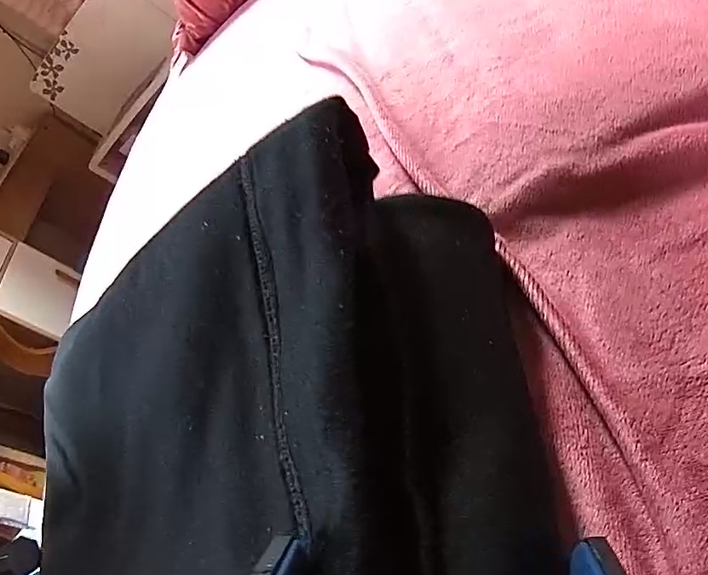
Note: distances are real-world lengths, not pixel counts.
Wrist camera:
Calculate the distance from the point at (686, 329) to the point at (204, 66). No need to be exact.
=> 85 cm
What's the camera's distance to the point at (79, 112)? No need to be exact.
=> 173 cm
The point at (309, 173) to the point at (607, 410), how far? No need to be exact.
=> 10 cm
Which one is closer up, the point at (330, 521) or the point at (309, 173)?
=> the point at (330, 521)
